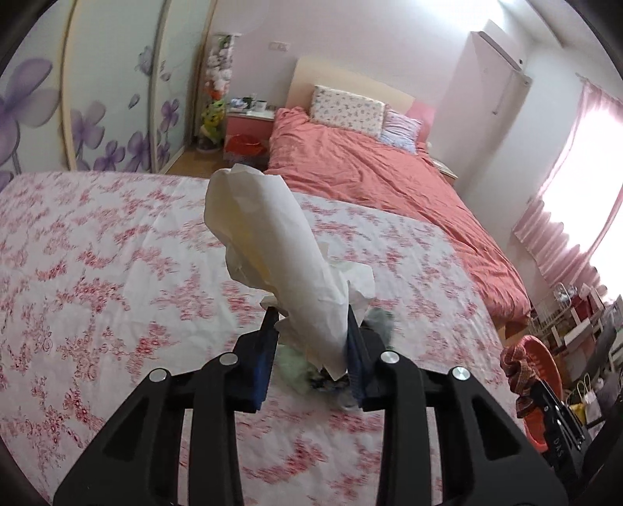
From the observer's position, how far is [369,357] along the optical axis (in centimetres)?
7.5

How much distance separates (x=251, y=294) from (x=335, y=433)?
17.1 centimetres

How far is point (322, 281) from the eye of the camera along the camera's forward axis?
0.094 meters

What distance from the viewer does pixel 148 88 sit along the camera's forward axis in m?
0.983

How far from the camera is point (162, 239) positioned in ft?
0.889

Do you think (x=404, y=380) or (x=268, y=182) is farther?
(x=268, y=182)

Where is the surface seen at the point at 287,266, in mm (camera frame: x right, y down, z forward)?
(-9, 4, 91)

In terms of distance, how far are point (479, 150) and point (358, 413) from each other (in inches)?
135.90

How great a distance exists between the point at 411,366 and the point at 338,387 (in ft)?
0.453

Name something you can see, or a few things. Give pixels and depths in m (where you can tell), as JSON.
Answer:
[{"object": "flowered tablecloth", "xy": [97, 273]}, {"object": "crumpled white tissue", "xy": [273, 249], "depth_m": 0.090}]

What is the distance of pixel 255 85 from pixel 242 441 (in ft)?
8.006

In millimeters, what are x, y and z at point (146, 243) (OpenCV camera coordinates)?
(-212, -15, 259)

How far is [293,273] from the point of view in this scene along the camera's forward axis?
9.1cm

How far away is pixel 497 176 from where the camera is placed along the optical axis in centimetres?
227.5

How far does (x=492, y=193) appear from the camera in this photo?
237.2cm

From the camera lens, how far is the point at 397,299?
12.30 inches

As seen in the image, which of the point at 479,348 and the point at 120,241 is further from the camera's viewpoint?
the point at 479,348

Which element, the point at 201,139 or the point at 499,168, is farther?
the point at 499,168
